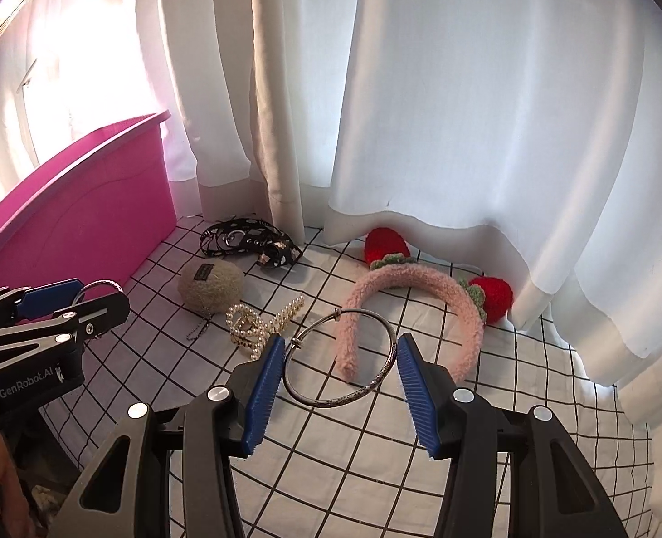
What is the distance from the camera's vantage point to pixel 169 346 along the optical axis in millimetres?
248

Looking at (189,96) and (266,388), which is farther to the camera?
(189,96)

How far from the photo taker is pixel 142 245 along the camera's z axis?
322mm

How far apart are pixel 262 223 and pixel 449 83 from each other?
0.263 metres

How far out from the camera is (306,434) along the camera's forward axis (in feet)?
0.650

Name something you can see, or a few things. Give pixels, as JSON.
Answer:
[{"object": "pink bin", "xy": [80, 222]}]

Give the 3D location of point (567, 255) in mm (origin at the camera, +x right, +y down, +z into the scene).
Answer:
(219, -14, 190)

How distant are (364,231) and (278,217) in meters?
0.106

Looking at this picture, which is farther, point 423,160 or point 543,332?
point 543,332

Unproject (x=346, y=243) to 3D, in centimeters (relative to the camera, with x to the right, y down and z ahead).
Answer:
(2.0, -3.3, 36.3)

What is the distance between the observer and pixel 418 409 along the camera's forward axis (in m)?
0.080

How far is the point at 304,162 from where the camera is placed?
31.9 centimetres

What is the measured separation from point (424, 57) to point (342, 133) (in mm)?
102

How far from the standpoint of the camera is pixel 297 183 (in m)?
0.296

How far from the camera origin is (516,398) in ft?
0.682

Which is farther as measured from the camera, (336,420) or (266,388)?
(336,420)

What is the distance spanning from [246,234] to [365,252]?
15.8 centimetres

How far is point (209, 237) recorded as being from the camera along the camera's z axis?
14.24 inches
